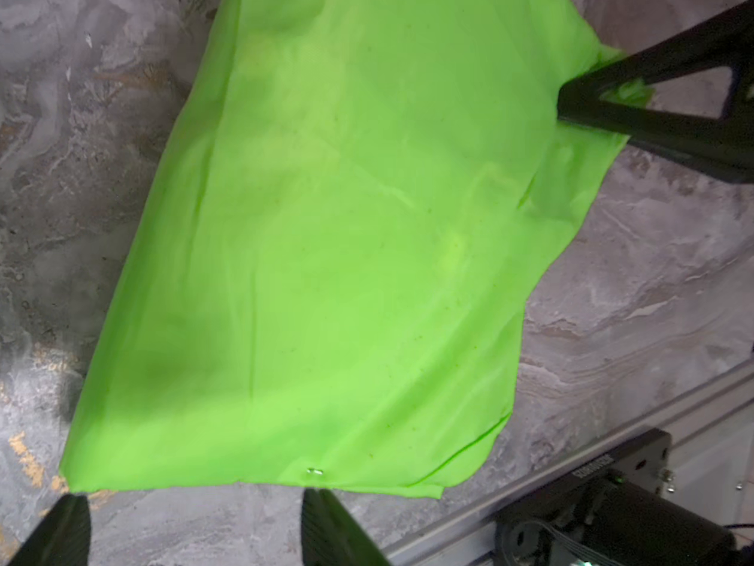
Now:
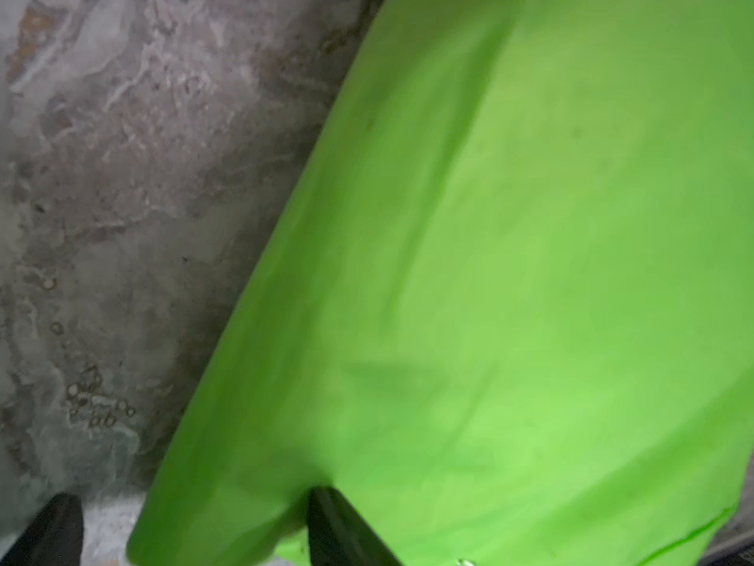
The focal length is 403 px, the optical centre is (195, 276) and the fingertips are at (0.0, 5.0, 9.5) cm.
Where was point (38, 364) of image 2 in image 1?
[14, 328]
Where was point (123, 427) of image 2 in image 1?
[72, 370]
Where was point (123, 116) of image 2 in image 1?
[59, 176]
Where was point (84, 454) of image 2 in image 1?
[46, 390]
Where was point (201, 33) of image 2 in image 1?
[102, 129]
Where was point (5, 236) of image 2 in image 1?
out of view
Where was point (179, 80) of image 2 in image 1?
[91, 154]
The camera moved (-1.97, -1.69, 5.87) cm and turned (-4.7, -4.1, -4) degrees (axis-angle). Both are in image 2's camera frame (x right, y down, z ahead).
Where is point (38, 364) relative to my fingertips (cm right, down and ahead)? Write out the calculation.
In image 1: (14, 328)
Lens distortion: small
Without the rotation = (14, 328) rotated by (4.7, 4.1, 4) degrees = (47, 282)
Parallax in y = 282 - 364 = -82 px
Pixels from centre = 282 - 276 = 6 px
Depth = (focal length * move down - pixels from centre * move ahead) / parallax = (403 * (-1.69) - 6 * 5.87) / (-82) = (-681.07 - 35.22) / (-82) = -716.29 / (-82) = 8.7 cm
Right of the camera = (x - centre x) * depth / focal length = (38 - 195) * 8.7 / 403 = -3.4 cm
Down from the camera = (y - centre y) * depth / focal length = (364 - 276) * 8.7 / 403 = 1.9 cm
Offset = (right, down, depth) - fingertips = (-3.4, 1.9, 8.7) - (0.0, 5.0, 9.5) = (-3.4, -3.1, -0.8) cm
Is that point where the fingertips would close? no
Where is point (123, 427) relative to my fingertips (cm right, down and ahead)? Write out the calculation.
In image 1: (72, 370)
Lens distortion: small
Without the rotation = (72, 370) rotated by (4.7, 4.1, 4) degrees = (100, 327)
Parallax in y = 327 - 427 = -100 px
Pixels from centre = 327 - 276 = 51 px
Depth = (focal length * move down - pixels from centre * move ahead) / parallax = (403 * (-1.69) - 51 * 5.87) / (-100) = (-681.07 - 299.37) / (-100) = -980.44 / (-100) = 9.8 cm
Right of the camera: about -1.7 cm
Down from the camera: about 3.4 cm
Offset = (right, down, depth) - fingertips = (-1.7, 3.4, 9.8) - (0.0, 5.0, 9.5) = (-1.7, -1.6, 0.3) cm
Is that point where the fingertips would close? maybe
